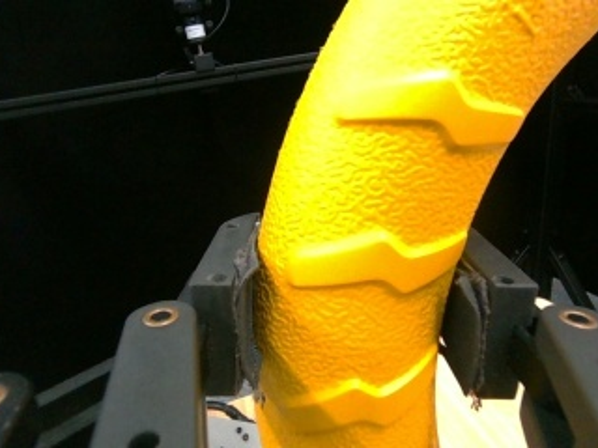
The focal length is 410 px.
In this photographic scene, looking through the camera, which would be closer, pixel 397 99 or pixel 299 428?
pixel 397 99

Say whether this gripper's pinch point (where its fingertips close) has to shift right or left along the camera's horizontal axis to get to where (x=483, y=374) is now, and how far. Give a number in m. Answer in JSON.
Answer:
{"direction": "right", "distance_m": 0.023}

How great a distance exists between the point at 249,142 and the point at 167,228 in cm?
32.0

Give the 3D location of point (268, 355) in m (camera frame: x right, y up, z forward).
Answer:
(-0.006, -0.028, 0.086)

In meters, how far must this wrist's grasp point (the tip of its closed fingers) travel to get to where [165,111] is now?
0.99

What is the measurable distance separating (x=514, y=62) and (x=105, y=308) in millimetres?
1248

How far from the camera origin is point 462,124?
0.207ft

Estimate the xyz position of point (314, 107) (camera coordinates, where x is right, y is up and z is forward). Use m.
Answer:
(0.003, 0.020, 0.070)

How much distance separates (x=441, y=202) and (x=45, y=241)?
1162mm

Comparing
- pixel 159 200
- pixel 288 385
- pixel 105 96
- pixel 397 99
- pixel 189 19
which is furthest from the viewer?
pixel 159 200

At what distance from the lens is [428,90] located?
2.39 inches

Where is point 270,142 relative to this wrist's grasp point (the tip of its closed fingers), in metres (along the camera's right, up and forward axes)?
(-0.089, 0.226, 0.991)

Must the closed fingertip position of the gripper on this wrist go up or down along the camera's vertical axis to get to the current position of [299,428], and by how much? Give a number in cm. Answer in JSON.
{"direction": "down", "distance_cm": 3.7}

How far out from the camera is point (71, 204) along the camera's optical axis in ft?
3.32

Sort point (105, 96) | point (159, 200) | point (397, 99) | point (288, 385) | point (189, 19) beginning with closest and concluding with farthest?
point (397, 99) < point (288, 385) < point (189, 19) < point (105, 96) < point (159, 200)

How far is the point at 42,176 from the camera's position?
0.97m

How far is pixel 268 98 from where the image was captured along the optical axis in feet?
3.47

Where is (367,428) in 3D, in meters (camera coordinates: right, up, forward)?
(0.014, -0.042, 0.082)

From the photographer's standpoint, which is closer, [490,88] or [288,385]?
[490,88]

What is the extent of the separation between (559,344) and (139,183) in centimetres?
108.2

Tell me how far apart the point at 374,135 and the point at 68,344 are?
1.32 meters

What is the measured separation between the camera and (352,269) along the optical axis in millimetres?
71

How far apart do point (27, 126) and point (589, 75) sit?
1.47 metres

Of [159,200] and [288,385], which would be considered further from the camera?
[159,200]

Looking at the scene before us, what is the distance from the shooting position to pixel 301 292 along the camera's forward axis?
0.07 m

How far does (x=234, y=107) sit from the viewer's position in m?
1.04

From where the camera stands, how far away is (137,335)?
0.07 m
